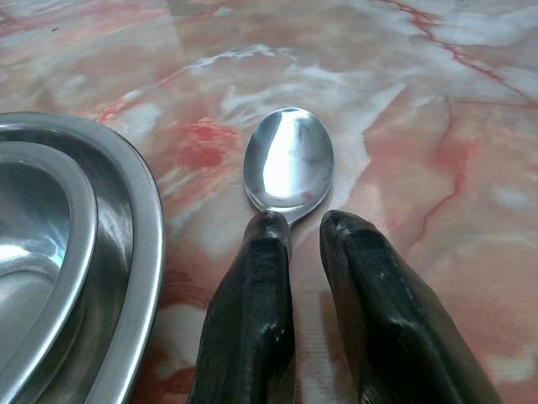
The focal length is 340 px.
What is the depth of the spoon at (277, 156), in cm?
16.1
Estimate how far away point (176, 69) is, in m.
0.25
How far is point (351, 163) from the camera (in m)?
0.16
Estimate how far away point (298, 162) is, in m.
0.15
